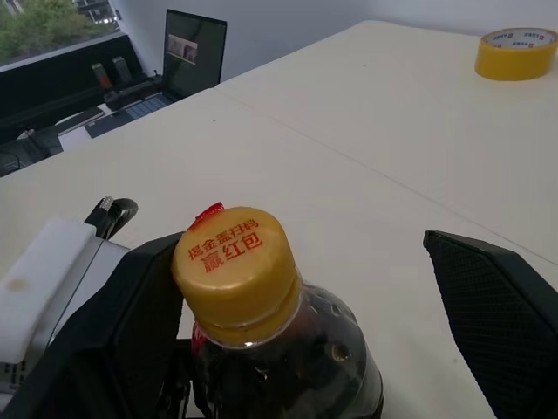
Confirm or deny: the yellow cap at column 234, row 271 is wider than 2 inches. No.
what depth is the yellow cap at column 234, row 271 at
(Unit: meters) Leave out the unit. 0.075
